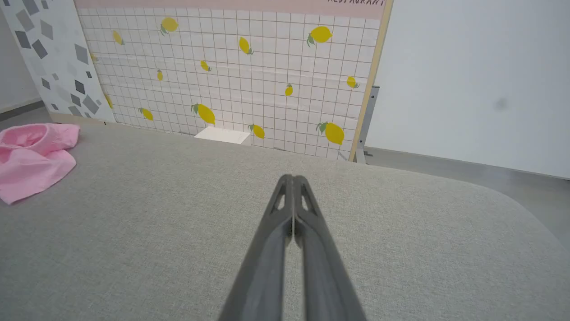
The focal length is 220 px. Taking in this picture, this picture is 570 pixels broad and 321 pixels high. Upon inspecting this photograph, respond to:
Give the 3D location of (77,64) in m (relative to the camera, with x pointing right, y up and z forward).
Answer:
(-1.007, 0.468, 1.041)

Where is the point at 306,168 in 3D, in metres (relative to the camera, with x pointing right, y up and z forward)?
(0.041, -0.014, 0.412)

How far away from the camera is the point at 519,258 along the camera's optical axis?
0.274 m

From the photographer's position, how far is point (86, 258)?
240 millimetres

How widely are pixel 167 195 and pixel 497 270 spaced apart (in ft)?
1.448

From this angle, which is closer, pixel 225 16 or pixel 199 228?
pixel 199 228

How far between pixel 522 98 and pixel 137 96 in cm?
167.0

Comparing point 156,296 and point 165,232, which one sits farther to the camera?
point 165,232

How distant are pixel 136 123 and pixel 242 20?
0.793m

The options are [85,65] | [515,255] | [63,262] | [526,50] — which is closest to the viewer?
[63,262]

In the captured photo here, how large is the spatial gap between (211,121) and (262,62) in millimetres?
374

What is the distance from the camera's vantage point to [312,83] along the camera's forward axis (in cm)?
83.6

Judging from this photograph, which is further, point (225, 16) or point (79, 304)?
point (225, 16)

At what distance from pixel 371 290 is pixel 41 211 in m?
0.432

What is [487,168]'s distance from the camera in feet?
3.435

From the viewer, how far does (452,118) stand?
3.098ft

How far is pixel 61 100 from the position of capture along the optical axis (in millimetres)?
1201

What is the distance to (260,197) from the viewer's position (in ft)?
1.087

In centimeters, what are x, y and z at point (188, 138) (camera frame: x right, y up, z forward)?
(-21.3, 4.8, 49.2)

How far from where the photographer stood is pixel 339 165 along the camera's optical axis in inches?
16.99

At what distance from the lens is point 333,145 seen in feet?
3.094

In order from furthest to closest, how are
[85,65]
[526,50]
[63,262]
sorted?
1. [85,65]
2. [526,50]
3. [63,262]

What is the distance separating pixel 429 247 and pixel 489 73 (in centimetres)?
93.4
